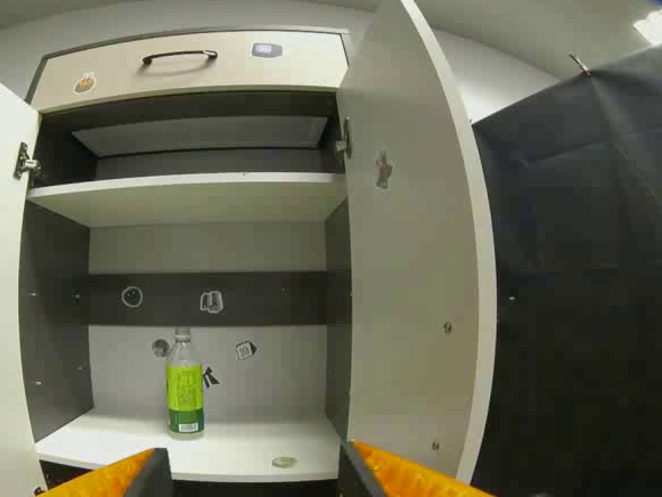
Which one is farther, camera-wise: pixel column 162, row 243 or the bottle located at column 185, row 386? pixel column 162, row 243
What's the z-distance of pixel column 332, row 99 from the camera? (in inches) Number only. 20.7
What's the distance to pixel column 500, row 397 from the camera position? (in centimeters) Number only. 97.9
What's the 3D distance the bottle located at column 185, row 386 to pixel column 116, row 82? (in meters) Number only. 0.564
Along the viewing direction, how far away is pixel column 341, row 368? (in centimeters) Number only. 57.2
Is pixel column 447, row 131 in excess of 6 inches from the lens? Yep.
